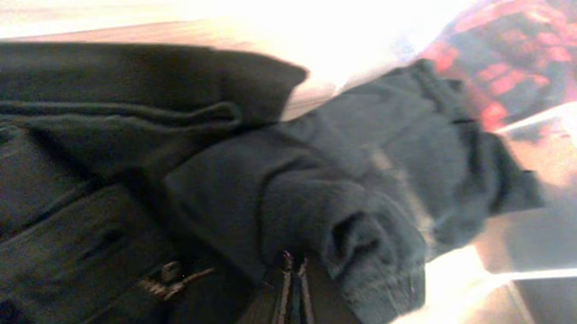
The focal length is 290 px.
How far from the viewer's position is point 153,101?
0.389 ft

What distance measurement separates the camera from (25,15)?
196 mm

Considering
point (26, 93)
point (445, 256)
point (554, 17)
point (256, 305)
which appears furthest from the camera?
point (554, 17)

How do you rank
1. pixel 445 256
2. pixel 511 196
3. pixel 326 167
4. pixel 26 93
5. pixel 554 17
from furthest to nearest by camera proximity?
1. pixel 554 17
2. pixel 445 256
3. pixel 511 196
4. pixel 326 167
5. pixel 26 93

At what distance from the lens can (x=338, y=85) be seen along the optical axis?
22.3 centimetres

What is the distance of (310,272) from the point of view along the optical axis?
7.5 centimetres

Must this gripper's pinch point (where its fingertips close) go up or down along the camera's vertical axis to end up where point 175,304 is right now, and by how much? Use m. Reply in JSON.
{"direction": "down", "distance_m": 0.023}

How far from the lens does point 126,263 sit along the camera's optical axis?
0.367 ft

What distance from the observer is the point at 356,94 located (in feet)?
0.635

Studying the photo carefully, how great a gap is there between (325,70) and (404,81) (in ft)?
0.186

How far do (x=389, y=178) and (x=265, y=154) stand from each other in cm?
7.2

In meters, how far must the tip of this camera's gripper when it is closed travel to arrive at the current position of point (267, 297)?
0.032

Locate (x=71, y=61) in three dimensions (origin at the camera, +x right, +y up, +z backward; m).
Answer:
(-0.074, 0.034, -0.098)

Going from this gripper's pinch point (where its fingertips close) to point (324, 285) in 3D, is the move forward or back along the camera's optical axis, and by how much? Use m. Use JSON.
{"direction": "back", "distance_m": 0.027}

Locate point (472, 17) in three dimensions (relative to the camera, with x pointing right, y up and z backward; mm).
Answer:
(161, 129, -256)

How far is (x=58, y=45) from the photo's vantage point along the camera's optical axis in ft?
0.314

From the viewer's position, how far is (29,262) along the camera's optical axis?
101 mm

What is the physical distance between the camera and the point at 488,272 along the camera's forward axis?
0.698ft

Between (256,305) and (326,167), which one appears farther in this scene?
(326,167)

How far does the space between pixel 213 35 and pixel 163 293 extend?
188 millimetres

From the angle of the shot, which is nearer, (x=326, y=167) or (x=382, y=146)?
(x=326, y=167)

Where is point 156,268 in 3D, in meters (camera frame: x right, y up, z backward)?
(-0.053, -0.042, -0.115)

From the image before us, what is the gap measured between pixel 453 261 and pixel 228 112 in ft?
0.621

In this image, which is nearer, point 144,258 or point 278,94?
point 144,258

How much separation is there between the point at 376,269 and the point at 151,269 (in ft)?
0.282

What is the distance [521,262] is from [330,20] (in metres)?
0.248

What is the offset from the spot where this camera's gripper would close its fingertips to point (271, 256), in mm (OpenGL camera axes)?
(-6, -1, -12)
